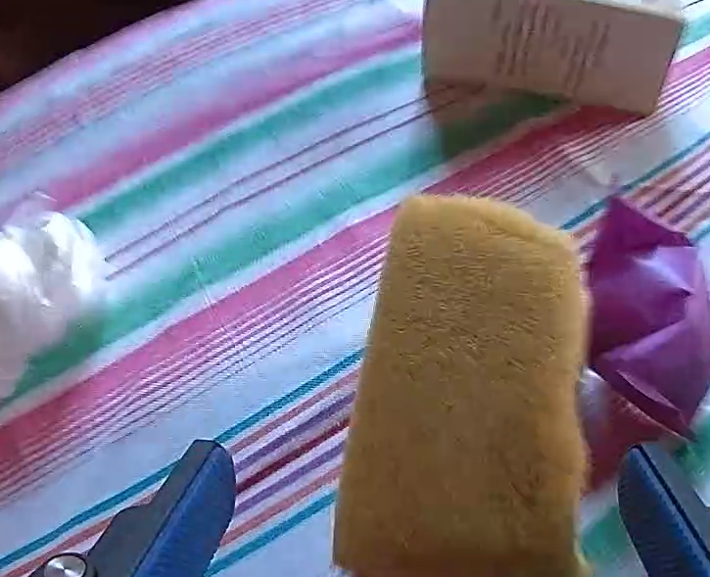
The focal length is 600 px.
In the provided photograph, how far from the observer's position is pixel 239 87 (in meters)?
0.237

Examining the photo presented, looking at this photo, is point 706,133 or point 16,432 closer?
point 16,432

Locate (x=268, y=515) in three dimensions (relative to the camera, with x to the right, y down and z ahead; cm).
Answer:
(-2.3, 5.9, 14.8)

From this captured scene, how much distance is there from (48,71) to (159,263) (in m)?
0.152

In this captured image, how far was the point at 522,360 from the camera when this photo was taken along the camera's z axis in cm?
11.1

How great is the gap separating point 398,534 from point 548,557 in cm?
2.8

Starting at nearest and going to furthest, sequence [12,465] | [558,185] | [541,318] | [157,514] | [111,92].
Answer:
1. [157,514]
2. [541,318]
3. [12,465]
4. [558,185]
5. [111,92]

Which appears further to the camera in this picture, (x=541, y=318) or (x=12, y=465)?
(x=12, y=465)

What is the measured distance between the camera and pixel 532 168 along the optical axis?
0.670 feet

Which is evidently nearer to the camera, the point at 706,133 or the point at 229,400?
the point at 229,400

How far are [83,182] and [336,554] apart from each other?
0.173 m

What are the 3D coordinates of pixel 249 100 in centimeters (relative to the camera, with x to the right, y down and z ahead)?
(-4.4, -7.5, 23.2)

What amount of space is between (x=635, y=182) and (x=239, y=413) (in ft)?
0.512

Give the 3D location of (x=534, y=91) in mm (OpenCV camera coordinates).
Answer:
(70, -79, 224)

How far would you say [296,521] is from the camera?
14.7 cm

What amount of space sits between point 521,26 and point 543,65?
1.9 cm

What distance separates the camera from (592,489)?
5.68 inches

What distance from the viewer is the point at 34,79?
0.259m

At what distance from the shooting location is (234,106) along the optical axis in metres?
0.231

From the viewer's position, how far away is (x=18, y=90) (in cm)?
25.6

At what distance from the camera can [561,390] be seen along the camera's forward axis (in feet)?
0.358

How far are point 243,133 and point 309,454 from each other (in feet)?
0.410

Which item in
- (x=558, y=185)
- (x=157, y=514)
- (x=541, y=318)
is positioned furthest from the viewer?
(x=558, y=185)
